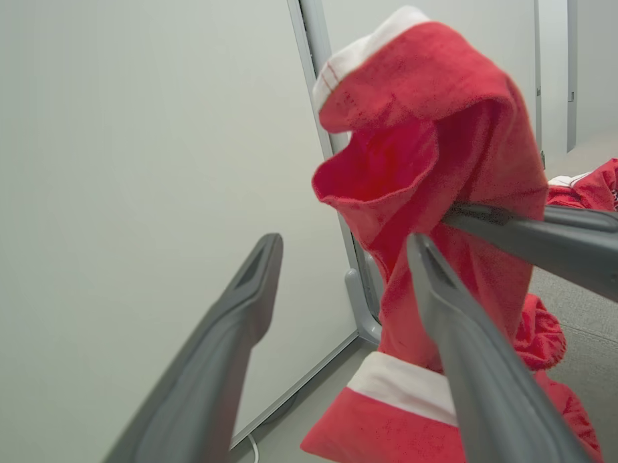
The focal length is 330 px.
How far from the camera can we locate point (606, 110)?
1.103 metres

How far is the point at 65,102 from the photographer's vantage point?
43.3cm

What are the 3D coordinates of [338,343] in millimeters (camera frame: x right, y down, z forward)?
(72, 271, 795)

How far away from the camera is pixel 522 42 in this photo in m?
1.116

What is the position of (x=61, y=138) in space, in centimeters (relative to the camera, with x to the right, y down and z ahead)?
(-30.8, -11.7, 43.8)

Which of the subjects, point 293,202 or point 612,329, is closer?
point 612,329

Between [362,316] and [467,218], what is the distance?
0.726 metres

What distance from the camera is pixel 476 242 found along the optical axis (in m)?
0.141

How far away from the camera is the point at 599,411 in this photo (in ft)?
0.999

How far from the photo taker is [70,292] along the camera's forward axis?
1.547 ft

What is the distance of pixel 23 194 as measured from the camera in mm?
427

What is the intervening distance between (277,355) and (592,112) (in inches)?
58.91

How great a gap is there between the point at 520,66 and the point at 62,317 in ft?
4.995

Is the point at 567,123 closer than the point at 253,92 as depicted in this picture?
No

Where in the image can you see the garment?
(435,124)

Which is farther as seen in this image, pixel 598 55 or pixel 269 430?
pixel 598 55

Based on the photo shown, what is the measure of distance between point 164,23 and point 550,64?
4.799 feet

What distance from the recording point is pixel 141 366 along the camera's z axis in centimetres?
54.0
